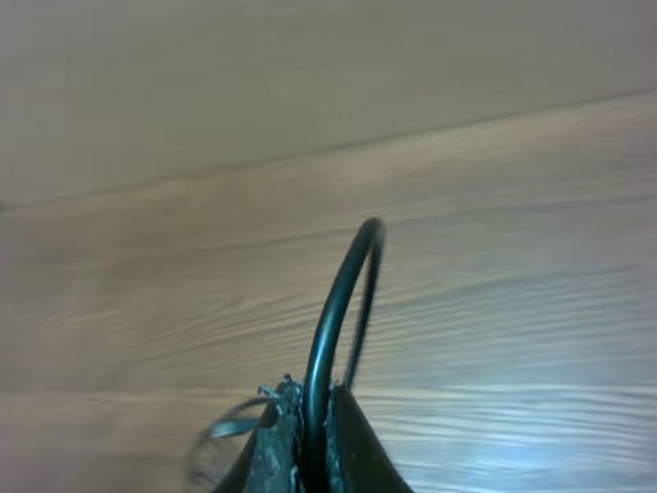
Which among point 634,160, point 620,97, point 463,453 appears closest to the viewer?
point 463,453

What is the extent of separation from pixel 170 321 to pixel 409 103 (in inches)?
17.53

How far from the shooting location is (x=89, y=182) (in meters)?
0.801

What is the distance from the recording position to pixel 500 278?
48.7cm

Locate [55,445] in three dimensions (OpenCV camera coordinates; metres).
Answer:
(-0.338, 0.247, 0.543)

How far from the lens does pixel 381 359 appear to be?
0.478m

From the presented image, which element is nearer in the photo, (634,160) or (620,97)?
(634,160)

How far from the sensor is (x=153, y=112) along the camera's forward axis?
66.2cm

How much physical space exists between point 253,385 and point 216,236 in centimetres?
24.7

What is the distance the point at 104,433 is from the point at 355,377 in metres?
0.317

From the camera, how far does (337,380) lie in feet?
1.573

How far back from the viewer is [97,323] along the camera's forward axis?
25.07 inches

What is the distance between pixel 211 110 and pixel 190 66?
7.3 centimetres

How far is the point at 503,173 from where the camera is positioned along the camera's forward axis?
0.564 m

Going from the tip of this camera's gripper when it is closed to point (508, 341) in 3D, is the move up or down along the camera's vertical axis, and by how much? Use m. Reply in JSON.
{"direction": "down", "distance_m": 0.061}

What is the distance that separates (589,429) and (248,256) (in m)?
0.436

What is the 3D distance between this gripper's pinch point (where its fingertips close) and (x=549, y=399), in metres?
0.387

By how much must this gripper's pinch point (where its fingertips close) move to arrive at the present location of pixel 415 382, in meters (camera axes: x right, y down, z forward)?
(0.089, 0.104, 0.357)

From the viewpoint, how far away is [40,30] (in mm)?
564

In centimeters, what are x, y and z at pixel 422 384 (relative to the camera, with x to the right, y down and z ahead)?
(9.5, 13.9, 45.0)

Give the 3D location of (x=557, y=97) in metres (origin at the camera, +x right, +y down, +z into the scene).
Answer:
(0.310, -0.201, 0.598)

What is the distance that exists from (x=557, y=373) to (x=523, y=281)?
0.101 meters

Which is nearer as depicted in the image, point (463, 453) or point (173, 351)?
point (463, 453)

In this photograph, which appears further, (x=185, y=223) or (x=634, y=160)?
(x=185, y=223)

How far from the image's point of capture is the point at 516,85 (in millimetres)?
587

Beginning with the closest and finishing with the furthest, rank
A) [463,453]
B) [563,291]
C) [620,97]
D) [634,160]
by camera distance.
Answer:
[463,453] → [563,291] → [634,160] → [620,97]

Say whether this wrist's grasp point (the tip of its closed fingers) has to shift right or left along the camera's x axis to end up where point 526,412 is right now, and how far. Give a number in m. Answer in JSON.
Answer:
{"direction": "right", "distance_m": 0.182}
